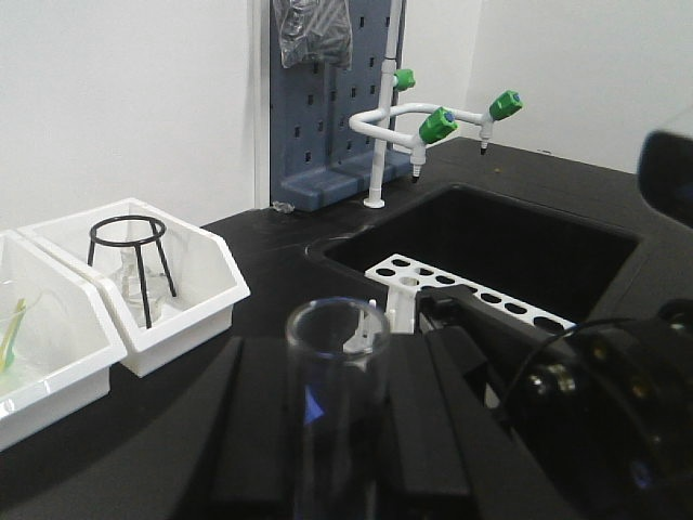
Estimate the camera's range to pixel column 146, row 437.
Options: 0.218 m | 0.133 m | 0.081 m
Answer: 0.081 m
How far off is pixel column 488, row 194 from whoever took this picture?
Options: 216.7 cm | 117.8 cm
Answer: 117.8 cm
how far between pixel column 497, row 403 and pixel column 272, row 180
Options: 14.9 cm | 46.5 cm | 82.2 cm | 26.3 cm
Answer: 82.2 cm
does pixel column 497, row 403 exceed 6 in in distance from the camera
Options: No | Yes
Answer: Yes
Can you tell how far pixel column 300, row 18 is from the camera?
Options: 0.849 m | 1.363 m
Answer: 0.849 m
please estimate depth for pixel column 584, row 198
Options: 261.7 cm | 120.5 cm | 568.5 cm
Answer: 120.5 cm
